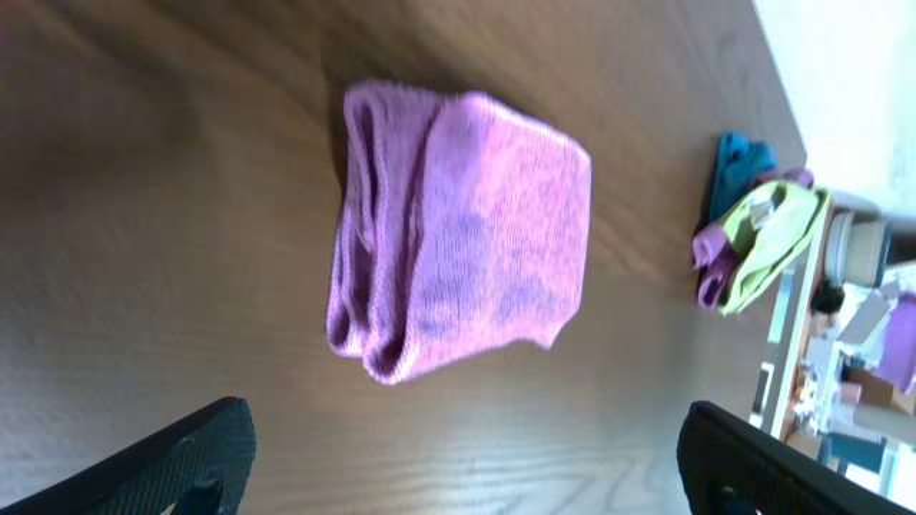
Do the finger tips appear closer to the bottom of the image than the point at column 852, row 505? no
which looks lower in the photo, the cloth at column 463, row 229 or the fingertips the fingertips
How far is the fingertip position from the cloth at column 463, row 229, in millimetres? 106 millimetres
